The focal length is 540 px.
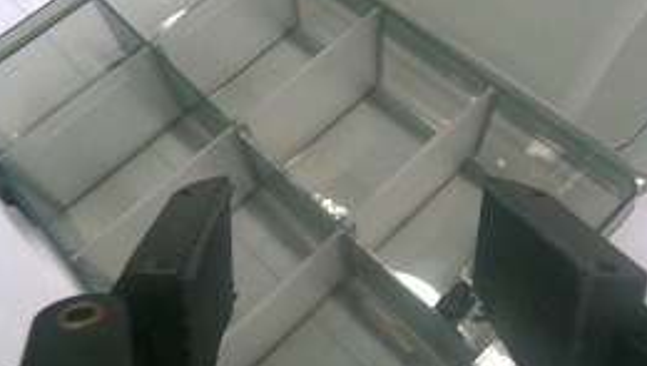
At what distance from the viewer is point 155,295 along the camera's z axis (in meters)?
0.072

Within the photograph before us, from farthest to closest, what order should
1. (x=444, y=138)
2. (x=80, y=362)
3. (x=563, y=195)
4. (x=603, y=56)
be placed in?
1. (x=603, y=56)
2. (x=563, y=195)
3. (x=444, y=138)
4. (x=80, y=362)

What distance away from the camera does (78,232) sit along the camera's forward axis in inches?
7.97

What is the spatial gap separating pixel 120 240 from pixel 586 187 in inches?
6.14

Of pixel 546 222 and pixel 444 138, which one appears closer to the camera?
pixel 546 222

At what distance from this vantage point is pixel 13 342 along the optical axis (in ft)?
0.612

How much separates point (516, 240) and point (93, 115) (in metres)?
0.152

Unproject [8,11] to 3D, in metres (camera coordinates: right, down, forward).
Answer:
(-0.156, -0.085, 0.263)

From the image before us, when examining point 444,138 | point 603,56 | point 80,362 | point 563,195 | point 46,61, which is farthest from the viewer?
point 46,61

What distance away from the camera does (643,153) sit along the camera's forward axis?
0.191 meters

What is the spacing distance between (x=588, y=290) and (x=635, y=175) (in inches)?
3.81

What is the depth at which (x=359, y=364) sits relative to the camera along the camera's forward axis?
17.1 centimetres

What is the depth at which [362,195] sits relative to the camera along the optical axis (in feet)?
0.652

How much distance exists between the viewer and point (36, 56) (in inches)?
9.56

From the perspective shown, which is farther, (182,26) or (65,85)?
(65,85)

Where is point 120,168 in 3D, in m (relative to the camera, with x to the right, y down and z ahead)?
(-0.081, -0.006, 0.213)

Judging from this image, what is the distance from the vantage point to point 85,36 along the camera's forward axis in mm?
247

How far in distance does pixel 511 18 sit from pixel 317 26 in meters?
0.081

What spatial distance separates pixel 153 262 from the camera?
7.4 cm

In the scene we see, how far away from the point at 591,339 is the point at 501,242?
24mm

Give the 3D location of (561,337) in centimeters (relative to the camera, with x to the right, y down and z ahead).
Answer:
(3.4, 2.2, 7.7)

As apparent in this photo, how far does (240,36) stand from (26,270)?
122 mm
